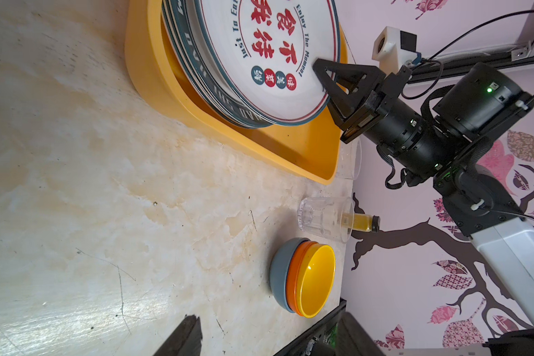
**Forward distance along the approach axis, fingertips to the top plate seen at (275, 36)?**
Roughly 25 centimeters.

**Would the jaws have to travel up or down in the wrist-cam image to be aimed directly at the top plate seen at (275, 36)?**
Up.

**Left or right: where is the top plate seen at (275, 36) relative to the jaws?**
Right.

